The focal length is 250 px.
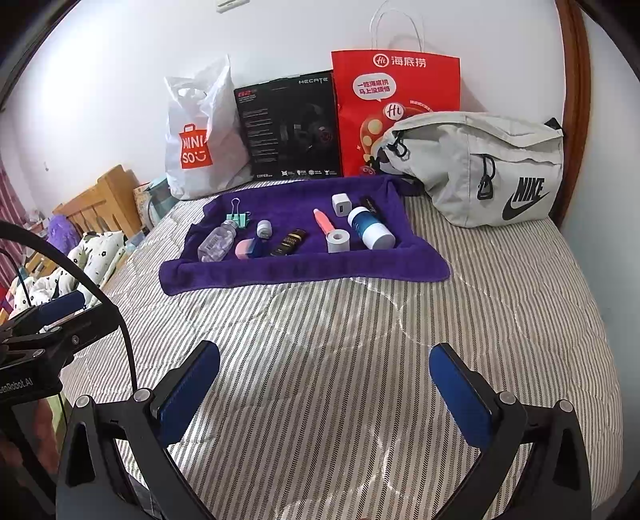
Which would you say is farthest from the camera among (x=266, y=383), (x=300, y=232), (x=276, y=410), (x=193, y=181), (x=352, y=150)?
(x=193, y=181)

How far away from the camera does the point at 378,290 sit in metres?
0.286

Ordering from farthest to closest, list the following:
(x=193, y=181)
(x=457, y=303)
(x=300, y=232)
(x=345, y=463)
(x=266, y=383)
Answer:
1. (x=193, y=181)
2. (x=300, y=232)
3. (x=457, y=303)
4. (x=266, y=383)
5. (x=345, y=463)

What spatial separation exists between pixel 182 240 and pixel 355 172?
37.0 centimetres

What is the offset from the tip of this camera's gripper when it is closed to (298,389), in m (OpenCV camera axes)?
(-0.027, 0.074, 0.084)

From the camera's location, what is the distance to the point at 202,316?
0.290 metres

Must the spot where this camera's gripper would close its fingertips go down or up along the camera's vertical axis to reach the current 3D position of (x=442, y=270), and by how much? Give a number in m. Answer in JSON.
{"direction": "up", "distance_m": 0.039}

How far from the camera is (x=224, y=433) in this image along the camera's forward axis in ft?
0.602

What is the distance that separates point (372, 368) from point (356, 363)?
16mm

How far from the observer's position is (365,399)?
0.199 metres

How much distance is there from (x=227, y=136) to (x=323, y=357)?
0.472 meters

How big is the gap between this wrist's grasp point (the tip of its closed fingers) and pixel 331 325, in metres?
0.134

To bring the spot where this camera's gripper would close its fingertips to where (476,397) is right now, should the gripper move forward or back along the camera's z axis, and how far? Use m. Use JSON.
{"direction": "back", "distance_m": 0.064}

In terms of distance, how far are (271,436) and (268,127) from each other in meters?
0.523

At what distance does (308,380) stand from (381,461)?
0.340 ft

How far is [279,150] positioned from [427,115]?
0.320 metres

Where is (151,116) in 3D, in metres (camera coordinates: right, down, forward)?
(-0.577, -0.516, 0.536)

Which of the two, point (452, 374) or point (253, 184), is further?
point (253, 184)

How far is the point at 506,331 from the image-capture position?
0.716ft

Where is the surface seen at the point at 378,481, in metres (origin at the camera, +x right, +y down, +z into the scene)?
(0.043, 0.171, 0.144)

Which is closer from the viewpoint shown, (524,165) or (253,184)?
(524,165)

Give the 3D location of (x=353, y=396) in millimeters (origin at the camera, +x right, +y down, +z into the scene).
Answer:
(25, 113, 203)

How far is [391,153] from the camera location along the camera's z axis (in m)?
0.374

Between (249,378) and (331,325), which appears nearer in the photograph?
(249,378)

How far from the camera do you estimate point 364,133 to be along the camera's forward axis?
1.297ft

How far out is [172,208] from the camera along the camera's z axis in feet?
1.795

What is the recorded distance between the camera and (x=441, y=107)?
329 mm
